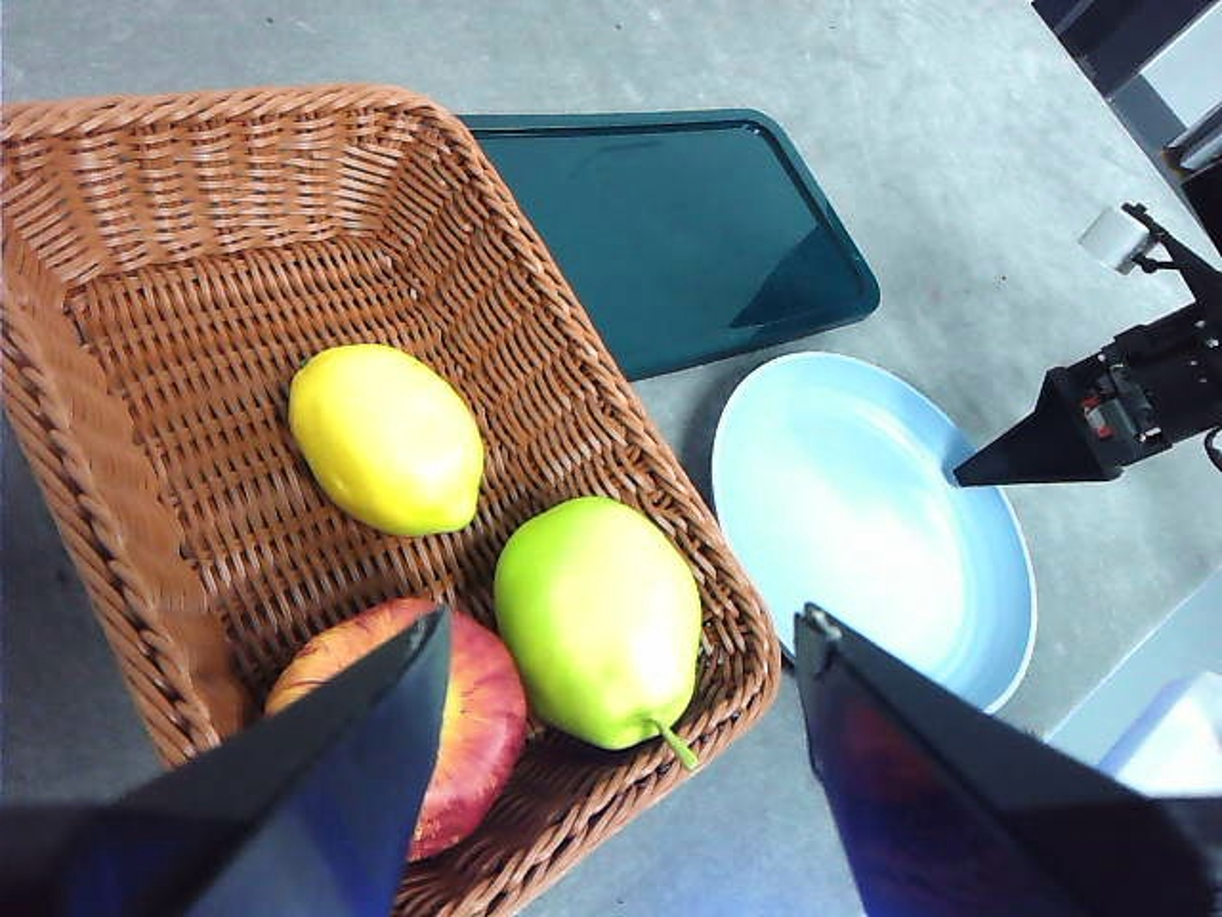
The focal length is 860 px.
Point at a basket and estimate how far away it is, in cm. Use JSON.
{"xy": [575, 409], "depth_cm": 35.3}
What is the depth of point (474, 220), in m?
0.367
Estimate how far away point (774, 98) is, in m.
0.617
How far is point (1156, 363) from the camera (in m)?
0.394
